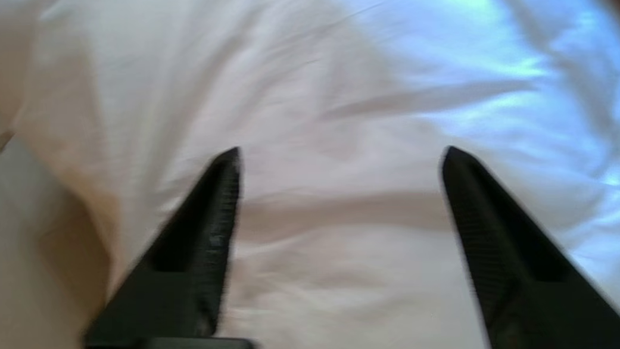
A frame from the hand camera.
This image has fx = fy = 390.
The range from the camera to point (139, 36) is 29.3 cm.
Relative to the camera, point (271, 220) sits at a depth of 31.0 cm.
The scene depth at point (141, 165) is 28.1 cm.
The segment joining point (139, 36) and point (164, 175) has a length of 10.9 cm.
Measured from the camera, point (266, 202) is 30.7 cm away.
In camera coordinates, point (24, 63) has a depth of 30.9 cm.
